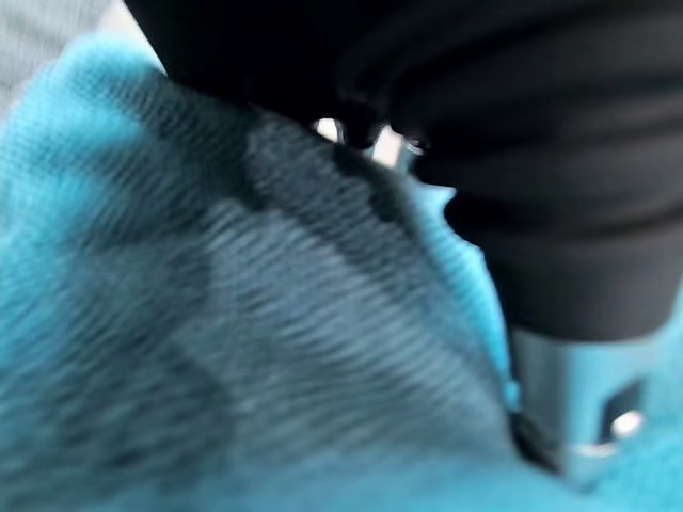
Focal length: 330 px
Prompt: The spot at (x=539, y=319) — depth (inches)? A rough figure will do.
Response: 2in

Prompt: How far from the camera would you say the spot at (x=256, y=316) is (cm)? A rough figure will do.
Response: 6cm

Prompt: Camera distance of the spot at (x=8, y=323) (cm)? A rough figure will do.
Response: 5cm

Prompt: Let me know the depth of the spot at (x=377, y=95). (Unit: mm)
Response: 50mm

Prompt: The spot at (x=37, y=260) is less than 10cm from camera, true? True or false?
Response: True

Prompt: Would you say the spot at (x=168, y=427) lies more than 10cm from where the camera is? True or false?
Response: False

